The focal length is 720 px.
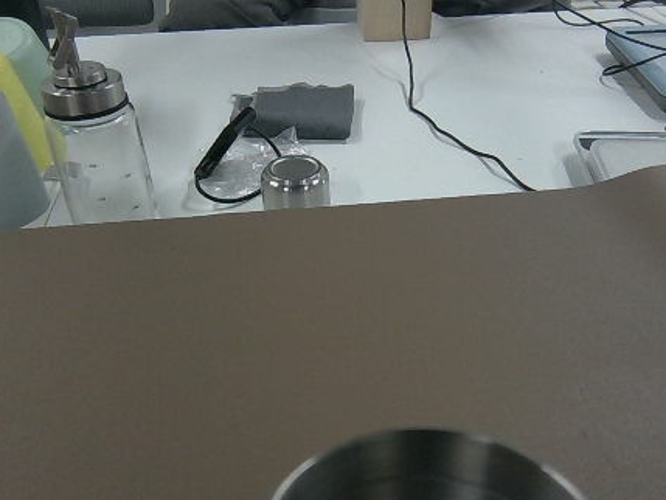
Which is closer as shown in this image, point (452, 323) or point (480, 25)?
point (452, 323)

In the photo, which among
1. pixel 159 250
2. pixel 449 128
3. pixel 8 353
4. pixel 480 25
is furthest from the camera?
pixel 480 25

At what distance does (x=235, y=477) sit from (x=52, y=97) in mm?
283

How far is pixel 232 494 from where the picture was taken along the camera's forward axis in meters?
0.276

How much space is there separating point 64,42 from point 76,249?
0.417ft

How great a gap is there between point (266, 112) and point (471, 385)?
51.2 centimetres

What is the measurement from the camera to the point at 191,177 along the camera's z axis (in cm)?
69.6

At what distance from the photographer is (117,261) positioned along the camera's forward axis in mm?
407

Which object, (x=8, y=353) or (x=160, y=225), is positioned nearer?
(x=8, y=353)

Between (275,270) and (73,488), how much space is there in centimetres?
15.7

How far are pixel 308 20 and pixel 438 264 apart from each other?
0.938 meters

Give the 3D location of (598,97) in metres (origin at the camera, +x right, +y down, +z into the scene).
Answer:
(0.308, -0.177, 0.833)

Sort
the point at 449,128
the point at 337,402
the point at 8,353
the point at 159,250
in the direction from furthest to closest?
the point at 449,128
the point at 159,250
the point at 8,353
the point at 337,402

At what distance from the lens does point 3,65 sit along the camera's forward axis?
51.6 centimetres

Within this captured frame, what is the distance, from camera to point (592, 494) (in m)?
0.269

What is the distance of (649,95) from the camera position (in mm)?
826

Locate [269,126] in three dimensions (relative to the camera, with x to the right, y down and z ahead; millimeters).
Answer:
(-65, -127, 749)

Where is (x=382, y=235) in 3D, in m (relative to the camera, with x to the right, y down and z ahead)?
(0.029, -0.009, 0.421)

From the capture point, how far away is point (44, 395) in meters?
0.324

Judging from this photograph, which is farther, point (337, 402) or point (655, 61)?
point (655, 61)

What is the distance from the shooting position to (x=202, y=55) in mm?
975

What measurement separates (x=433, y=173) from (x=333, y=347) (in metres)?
0.387

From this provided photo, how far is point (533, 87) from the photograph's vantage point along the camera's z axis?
2.834 feet
